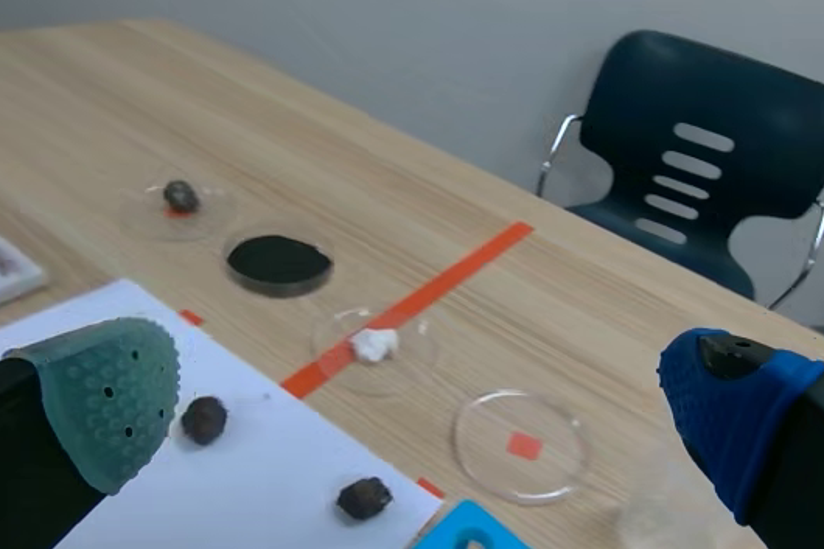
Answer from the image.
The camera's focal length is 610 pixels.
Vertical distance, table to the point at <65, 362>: 24.9 cm.
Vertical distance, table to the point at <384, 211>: 0.0 cm.
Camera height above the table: 31.9 cm.
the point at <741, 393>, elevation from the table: 25.9 cm.
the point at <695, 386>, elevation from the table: 25.0 cm.
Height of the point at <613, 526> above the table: 0.0 cm.
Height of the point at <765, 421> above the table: 26.0 cm.
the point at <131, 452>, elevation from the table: 22.9 cm.
